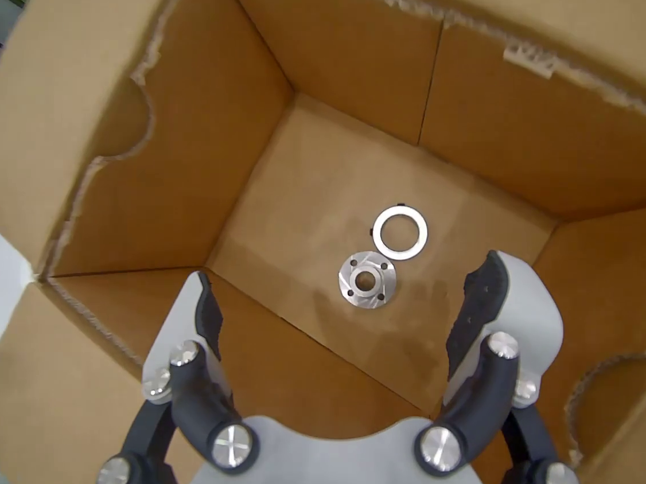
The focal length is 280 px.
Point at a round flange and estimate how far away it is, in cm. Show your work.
Location: (368, 278)
Edge pixels: (338, 279), (396, 279)
Span in the image = 396 - 338 = 58 px
True span ≈ 5.7 cm
Depth = focal length × true span / span in the image = 280 × 5.7 / 58 = 27.5 cm
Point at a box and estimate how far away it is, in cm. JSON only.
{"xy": [235, 123], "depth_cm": 23.9}
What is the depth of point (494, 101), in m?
0.146
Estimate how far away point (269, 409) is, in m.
0.166
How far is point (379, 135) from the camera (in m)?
0.272
